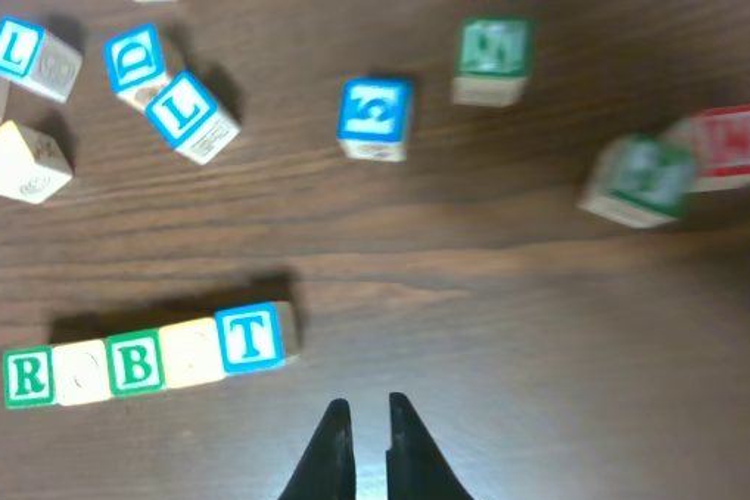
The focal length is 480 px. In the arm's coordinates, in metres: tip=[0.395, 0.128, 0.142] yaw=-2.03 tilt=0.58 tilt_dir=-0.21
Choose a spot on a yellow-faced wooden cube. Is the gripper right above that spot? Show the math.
Yellow-faced wooden cube: at (187, 338)
Where the gripper would land: (404, 370)
Error right in the picture: about -0.103 m
Error up in the picture: about 0.016 m
Picture right, in the arm's axes = (cos(yaw), sin(yaw)) = (cos(-2.03), sin(-2.03)) = (-0.443, -0.896)
Picture up, in the arm's axes = (-sin(yaw), cos(yaw)) = (0.896, -0.443)
Move = error right * picture right + error up * picture up = -0.103 * (-0.443, -0.896) + 0.016 * (0.896, -0.443) = (0.060, 0.085) m
Target = tip + move = (0.395, 0.128) + (0.060, 0.085) = (0.455, 0.213) m
Distance to move = sqrt(0.060^2 + 0.085^2) = 0.104 m
Lined up (within 0.02 m)? 0.104 >= 0.02, so no
